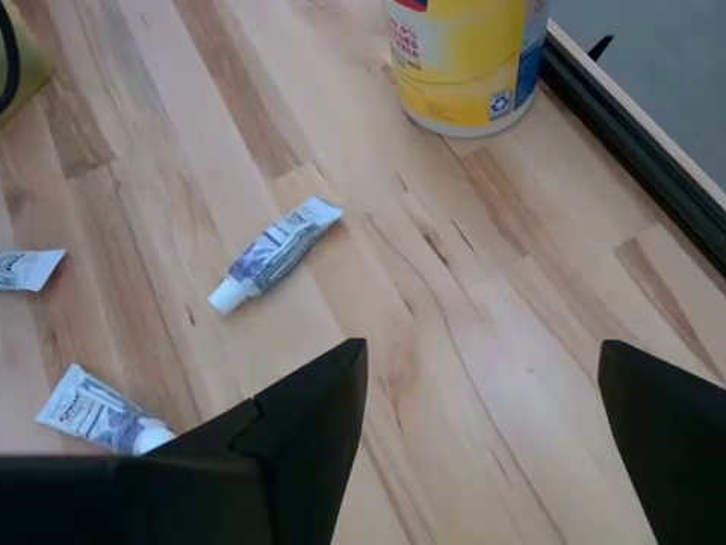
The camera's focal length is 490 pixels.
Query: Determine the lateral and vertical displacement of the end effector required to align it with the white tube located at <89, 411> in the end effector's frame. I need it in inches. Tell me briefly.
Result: Go 8in left and 5in down.
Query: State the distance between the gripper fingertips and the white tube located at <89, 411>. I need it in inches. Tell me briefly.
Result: Something like 11in.
